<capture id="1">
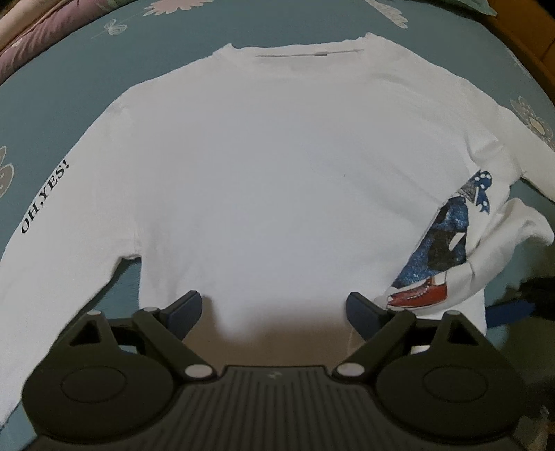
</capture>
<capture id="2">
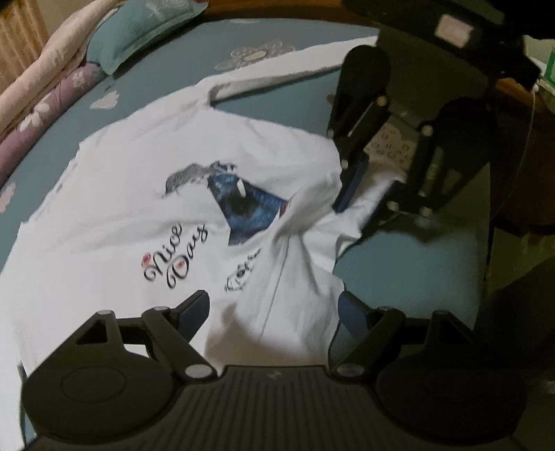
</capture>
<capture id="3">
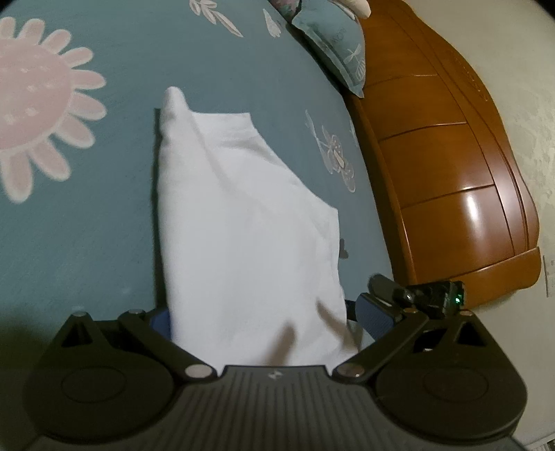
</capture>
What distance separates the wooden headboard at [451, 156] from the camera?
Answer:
28.6 in
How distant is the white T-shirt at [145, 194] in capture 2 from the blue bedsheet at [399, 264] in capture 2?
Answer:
9.4 in
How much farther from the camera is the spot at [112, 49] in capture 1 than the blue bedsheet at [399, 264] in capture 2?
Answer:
3.8 in
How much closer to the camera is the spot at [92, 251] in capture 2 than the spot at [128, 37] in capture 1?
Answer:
2.3 in
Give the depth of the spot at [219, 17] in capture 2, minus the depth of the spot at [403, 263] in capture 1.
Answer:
17.2 in
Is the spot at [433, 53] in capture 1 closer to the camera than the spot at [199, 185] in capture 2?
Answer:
Nope
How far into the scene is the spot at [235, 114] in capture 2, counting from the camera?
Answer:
11.1 in
